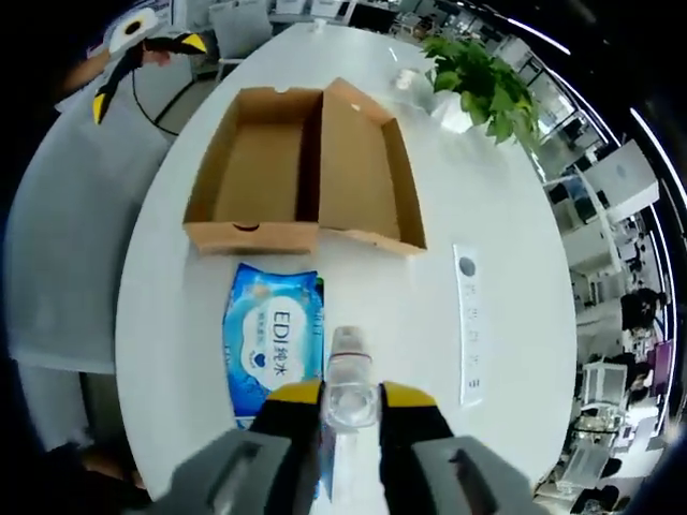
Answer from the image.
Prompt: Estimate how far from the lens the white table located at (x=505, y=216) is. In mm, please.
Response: About 468mm

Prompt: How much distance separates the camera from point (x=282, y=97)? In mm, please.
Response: About 293mm

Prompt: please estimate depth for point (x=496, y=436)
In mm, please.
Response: About 310mm

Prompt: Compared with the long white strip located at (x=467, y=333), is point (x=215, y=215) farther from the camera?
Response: No

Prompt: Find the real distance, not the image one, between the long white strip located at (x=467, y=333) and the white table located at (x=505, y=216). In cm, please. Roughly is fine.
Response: About 34cm

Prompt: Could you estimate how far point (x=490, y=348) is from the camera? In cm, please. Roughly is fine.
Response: About 35cm

